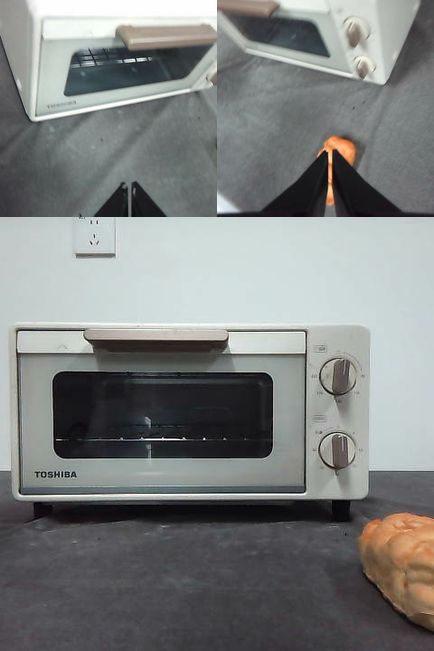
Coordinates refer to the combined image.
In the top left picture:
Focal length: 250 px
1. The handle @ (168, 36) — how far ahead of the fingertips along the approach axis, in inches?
6.7
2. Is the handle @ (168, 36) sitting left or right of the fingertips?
right
